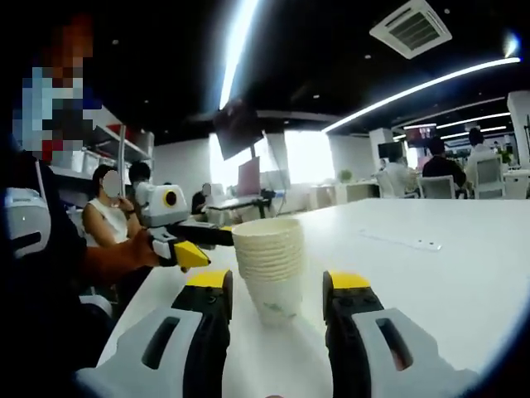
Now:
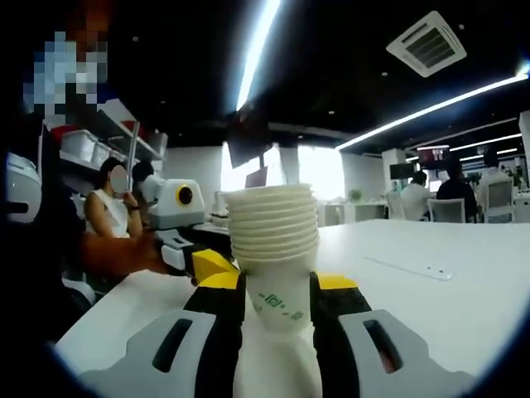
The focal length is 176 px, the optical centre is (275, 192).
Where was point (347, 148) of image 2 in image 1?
[334, 129]
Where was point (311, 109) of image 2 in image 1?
[296, 94]
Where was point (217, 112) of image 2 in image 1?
[202, 107]
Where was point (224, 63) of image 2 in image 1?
[205, 56]
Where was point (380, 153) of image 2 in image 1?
[367, 133]
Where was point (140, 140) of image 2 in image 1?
[128, 142]
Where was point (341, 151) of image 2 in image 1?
[328, 133]
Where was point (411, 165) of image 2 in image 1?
[398, 143]
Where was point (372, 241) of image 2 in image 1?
[364, 220]
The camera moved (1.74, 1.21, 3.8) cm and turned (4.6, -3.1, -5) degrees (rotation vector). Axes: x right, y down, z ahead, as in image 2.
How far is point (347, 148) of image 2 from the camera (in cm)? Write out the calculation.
In image 1: (334, 129)
Lens distortion: too large to triangulate
Estimated depth: about 587.9 cm
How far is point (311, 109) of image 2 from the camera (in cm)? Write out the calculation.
In image 1: (296, 94)
Lens distortion: too large to triangulate
Estimated depth: about 349.7 cm
